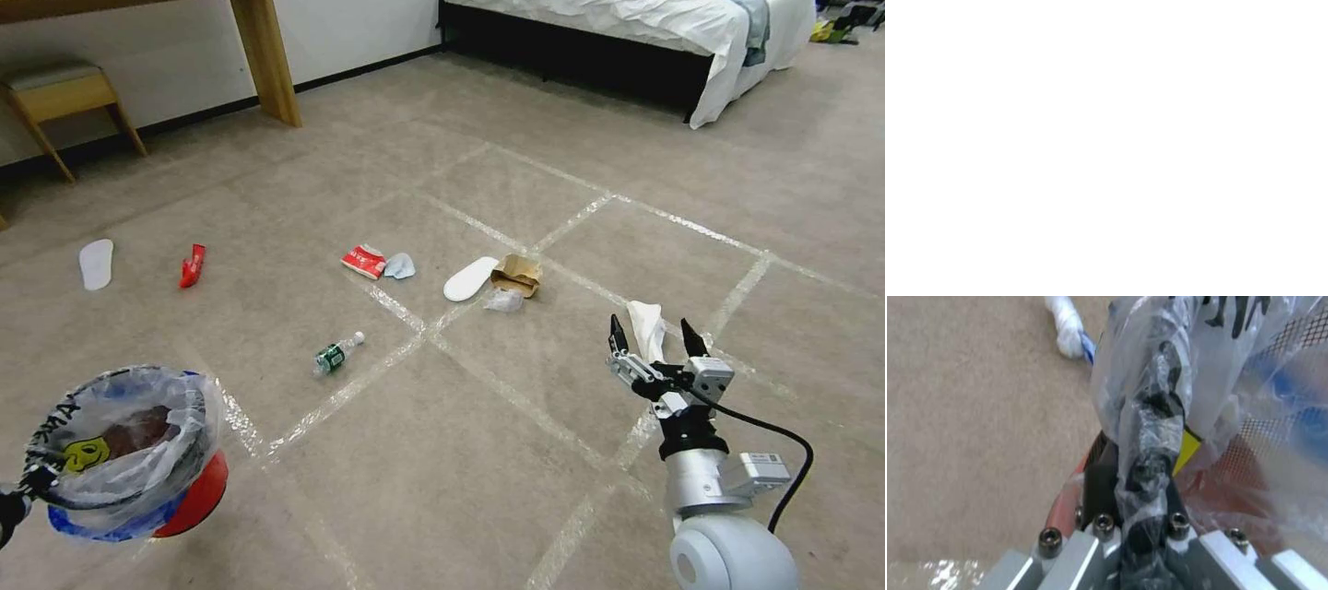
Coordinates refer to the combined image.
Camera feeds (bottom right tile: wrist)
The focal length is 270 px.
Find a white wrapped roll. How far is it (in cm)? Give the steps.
Location: (1066, 317)
Edges: (1053, 319), (1077, 312)
Size in pixels = sqrt((1077 - 1053)^2 + (319 - 312)^2) = 25 px
Physical size ≈ 4.8 cm
Depth = focal length * physical size / size in pixels = 270 * 4.8 / 25 = 51.8 cm
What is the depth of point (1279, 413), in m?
0.174
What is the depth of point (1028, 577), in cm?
8.2
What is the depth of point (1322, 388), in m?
0.159
